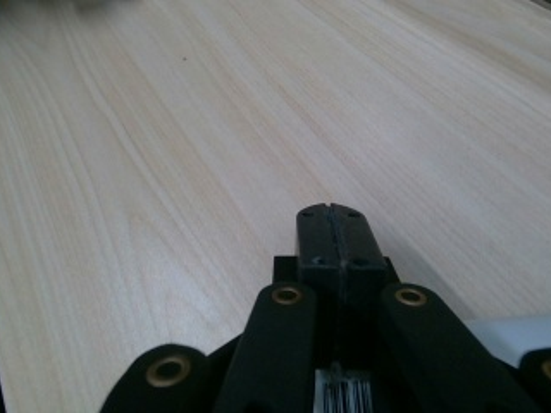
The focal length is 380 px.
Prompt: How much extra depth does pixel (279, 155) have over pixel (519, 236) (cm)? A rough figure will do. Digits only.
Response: 4

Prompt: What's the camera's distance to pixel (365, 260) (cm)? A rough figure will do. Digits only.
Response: 8

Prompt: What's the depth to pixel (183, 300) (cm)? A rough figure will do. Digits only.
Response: 13

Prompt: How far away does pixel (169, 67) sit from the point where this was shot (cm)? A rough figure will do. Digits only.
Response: 19

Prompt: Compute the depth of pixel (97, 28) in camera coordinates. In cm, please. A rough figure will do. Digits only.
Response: 22

